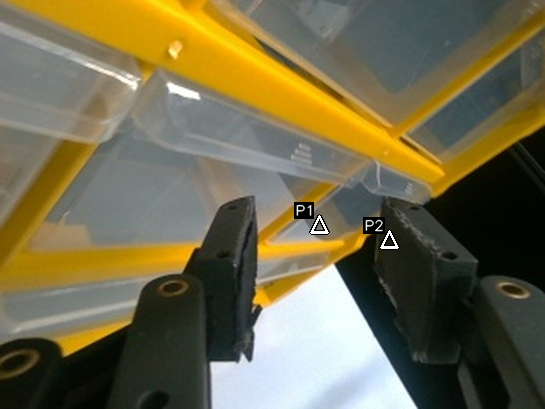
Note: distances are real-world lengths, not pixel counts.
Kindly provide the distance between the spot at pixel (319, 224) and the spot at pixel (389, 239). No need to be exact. Estimated: 14 centimeters.
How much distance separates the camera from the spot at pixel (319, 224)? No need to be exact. 24 centimeters or so.
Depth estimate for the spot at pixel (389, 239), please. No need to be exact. 10 centimeters.
